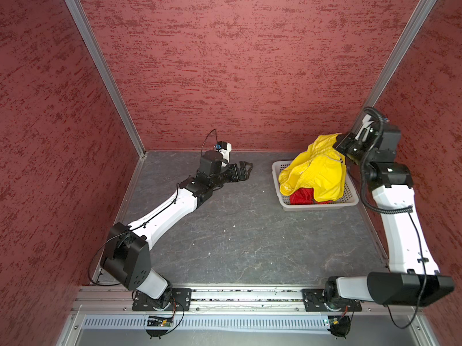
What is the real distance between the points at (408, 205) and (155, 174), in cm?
105.7
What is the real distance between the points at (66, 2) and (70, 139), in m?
0.459
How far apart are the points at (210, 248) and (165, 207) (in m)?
0.437
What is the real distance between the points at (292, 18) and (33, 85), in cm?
85.5
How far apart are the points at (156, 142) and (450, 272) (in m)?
1.355
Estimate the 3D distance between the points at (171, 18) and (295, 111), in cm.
66.6
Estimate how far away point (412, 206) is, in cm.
44.3
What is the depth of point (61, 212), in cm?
68.4
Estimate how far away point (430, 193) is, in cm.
71.8
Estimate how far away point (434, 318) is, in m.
0.702
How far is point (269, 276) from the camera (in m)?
0.813
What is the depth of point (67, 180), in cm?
70.9
